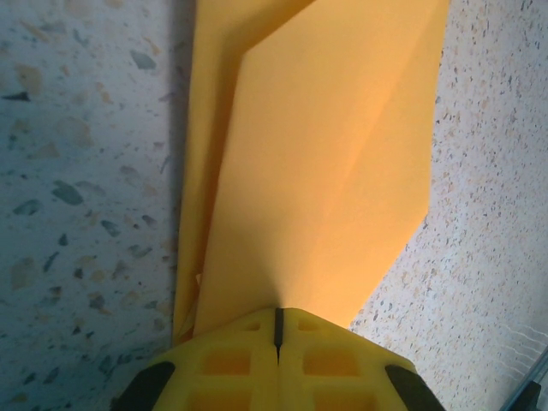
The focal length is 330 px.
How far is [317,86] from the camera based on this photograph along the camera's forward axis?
0.079 m

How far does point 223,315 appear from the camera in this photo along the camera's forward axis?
0.079 m

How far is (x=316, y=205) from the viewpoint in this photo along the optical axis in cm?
9.1

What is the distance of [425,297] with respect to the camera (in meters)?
0.155

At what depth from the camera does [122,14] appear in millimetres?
55

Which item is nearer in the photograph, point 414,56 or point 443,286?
point 414,56

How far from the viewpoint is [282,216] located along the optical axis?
84 millimetres

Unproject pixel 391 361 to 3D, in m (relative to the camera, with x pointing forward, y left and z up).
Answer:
(0.063, -0.022, -0.030)

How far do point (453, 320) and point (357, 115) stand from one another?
153mm

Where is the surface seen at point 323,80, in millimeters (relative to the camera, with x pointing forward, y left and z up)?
(80, -12, 30)

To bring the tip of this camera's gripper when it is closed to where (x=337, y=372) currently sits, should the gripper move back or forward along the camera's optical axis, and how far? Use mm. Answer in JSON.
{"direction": "back", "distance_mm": 23}

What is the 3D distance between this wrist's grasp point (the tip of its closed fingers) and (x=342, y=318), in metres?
0.032

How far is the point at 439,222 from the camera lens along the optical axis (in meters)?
0.147

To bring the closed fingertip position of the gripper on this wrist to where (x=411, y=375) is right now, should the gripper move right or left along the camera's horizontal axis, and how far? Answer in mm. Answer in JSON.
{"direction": "right", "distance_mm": 23}

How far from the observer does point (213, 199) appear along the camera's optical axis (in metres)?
0.072

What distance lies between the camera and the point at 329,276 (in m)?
0.104

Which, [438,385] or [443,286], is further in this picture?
[438,385]

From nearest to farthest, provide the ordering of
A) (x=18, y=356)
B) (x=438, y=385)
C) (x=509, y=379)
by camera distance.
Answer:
(x=18, y=356) → (x=438, y=385) → (x=509, y=379)

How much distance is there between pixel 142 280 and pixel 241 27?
55 mm

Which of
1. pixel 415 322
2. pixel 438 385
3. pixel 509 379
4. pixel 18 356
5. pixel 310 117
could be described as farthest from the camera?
pixel 509 379

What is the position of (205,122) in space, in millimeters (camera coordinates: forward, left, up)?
(66, 14, 16)

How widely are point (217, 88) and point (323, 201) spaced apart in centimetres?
4.3

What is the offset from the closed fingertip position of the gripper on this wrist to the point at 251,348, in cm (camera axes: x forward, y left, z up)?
(-2.5, 0.6, 0.5)

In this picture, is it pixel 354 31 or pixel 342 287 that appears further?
pixel 342 287

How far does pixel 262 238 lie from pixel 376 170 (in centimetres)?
4.7

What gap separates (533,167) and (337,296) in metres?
0.189

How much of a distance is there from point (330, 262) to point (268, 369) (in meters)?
0.048
